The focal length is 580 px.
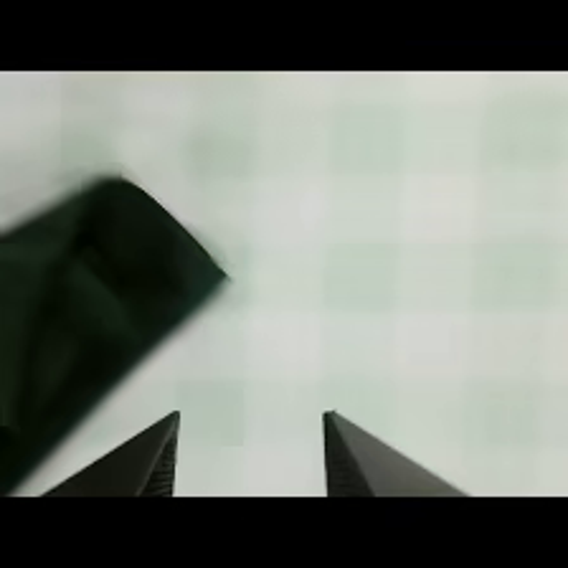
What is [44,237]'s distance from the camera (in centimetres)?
35.7

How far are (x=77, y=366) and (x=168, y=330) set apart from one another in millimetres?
61

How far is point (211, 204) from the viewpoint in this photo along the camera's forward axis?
1.127 ft

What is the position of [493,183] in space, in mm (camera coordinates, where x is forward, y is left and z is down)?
(324, -137, -73)

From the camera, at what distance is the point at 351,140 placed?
33.2 cm

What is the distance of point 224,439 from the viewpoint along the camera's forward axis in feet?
1.13

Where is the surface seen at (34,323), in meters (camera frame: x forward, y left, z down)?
(0.359, 0.131, 0.005)

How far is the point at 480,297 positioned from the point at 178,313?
0.570ft

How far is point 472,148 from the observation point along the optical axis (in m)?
0.33

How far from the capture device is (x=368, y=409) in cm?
33.3

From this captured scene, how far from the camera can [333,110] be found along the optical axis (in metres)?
0.33

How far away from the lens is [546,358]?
1.069 feet

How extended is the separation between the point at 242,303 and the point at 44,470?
160mm

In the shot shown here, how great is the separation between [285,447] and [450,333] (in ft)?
0.38

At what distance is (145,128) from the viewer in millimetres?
348

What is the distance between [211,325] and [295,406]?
0.224 feet

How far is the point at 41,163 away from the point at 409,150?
219 mm

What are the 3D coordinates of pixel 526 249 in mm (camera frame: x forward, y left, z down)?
(325, -156, -37)
